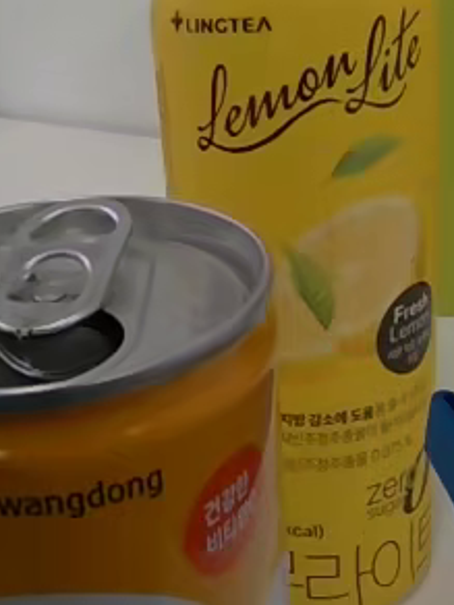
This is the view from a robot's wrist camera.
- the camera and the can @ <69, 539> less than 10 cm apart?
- yes
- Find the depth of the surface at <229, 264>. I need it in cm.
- about 9.7 cm
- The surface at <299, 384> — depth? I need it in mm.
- about 184 mm
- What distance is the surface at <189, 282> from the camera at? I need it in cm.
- about 9.3 cm
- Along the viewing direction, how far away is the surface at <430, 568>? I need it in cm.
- about 23.4 cm
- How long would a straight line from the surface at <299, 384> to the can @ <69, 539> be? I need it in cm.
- about 11.2 cm
